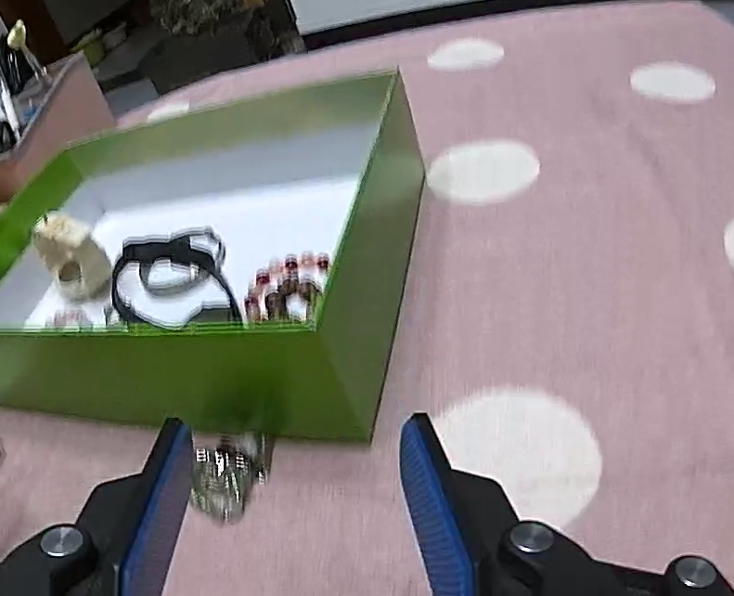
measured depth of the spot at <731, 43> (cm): 40.7
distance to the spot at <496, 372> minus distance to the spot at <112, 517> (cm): 16.0
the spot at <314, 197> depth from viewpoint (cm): 37.4
